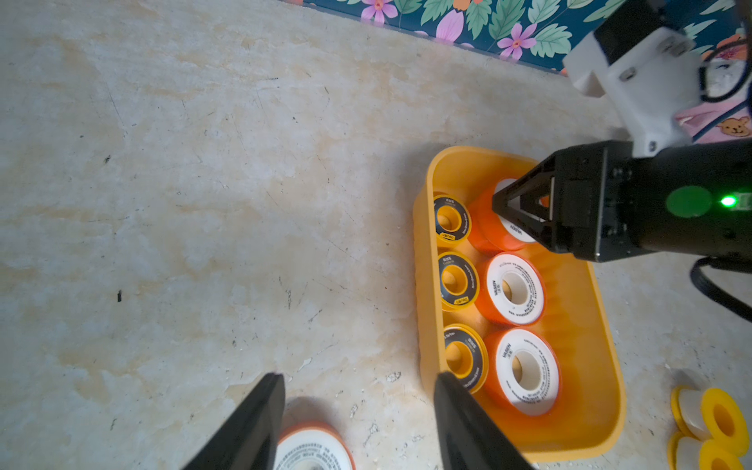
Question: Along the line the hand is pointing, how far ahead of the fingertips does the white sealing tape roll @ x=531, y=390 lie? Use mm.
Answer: Roughly 89 millimetres.

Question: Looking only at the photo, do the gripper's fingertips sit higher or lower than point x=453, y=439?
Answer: The gripper's fingertips are higher in the photo.

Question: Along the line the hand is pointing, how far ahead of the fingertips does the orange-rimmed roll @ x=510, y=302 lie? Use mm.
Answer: Roughly 141 millimetres.

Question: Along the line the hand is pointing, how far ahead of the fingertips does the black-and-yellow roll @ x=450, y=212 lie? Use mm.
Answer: Roughly 210 millimetres.

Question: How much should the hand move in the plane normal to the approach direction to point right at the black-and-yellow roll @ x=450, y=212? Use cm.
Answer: The sideways and vertical offset from the gripper's axis to the black-and-yellow roll @ x=450, y=212 is 9.6 centimetres to the right and 2.3 centimetres down.

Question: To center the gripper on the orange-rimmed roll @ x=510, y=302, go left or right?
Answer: Right, judging by the image.

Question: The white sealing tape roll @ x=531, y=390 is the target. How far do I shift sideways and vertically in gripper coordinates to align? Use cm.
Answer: The gripper should go 15.0 centimetres to the right and 13.5 centimetres down.

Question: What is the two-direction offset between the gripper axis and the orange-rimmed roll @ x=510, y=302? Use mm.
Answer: Aligning the claw with the orange-rimmed roll @ x=510, y=302 in the gripper frame takes 144 millimetres to the right and 85 millimetres down.

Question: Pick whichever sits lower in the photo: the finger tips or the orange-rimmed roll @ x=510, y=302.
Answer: The finger tips are lower in the photo.

